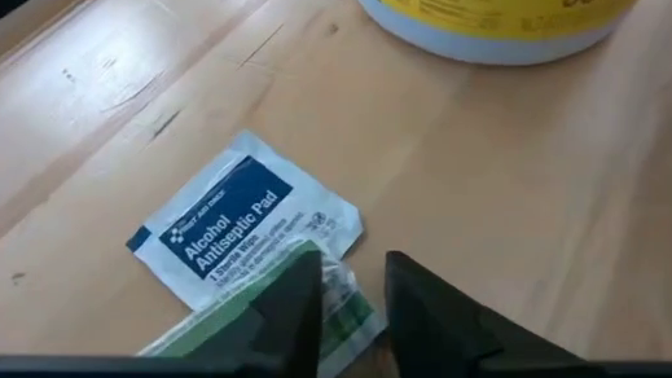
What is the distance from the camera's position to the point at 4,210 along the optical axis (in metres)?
0.12

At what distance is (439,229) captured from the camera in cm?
11.1

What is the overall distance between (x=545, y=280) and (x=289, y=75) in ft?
0.33

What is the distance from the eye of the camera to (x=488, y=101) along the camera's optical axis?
0.13 meters

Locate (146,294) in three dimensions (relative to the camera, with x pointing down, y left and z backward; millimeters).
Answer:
(28, 50, -107)

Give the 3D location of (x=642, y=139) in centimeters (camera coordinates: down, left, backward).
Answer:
(-1.4, -8.7, -12.2)

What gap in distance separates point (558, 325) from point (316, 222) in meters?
0.06

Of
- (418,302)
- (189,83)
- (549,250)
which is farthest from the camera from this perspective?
(189,83)

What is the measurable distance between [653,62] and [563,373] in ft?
0.44

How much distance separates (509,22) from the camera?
0.12 metres

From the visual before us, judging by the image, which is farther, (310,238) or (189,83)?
(189,83)

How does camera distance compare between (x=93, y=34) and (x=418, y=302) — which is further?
(x=93, y=34)

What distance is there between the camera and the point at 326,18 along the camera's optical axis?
0.16 meters

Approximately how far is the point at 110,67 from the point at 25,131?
0.04 meters

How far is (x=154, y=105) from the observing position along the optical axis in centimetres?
14.1

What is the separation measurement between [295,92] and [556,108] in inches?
3.17

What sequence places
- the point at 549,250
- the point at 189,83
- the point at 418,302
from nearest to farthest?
the point at 418,302 → the point at 549,250 → the point at 189,83

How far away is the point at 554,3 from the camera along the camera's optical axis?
0.388 ft

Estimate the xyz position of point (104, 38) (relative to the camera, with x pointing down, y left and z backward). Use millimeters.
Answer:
(-58, 90, -160)

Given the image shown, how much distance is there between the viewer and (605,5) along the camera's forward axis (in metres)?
0.12

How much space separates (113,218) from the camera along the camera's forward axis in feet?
0.39

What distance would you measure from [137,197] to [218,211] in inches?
1.03

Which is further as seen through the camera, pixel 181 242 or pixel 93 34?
pixel 93 34
